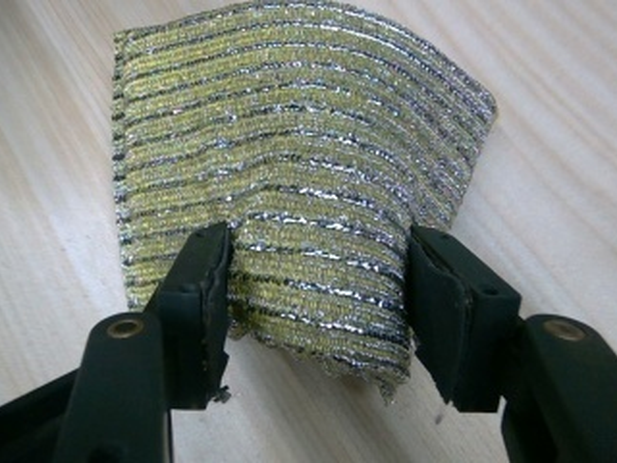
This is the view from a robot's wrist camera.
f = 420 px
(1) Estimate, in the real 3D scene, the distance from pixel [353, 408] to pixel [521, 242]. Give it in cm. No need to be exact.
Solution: 7 cm
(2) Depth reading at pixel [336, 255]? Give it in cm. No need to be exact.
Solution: 9 cm
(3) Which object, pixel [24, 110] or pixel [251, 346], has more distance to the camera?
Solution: pixel [24, 110]
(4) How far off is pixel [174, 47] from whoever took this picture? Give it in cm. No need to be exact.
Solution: 12 cm
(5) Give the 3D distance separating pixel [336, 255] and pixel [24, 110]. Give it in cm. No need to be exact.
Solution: 14 cm
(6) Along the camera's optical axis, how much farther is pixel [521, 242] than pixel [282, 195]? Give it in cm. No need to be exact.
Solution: 4 cm
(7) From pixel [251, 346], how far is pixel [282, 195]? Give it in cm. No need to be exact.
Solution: 6 cm
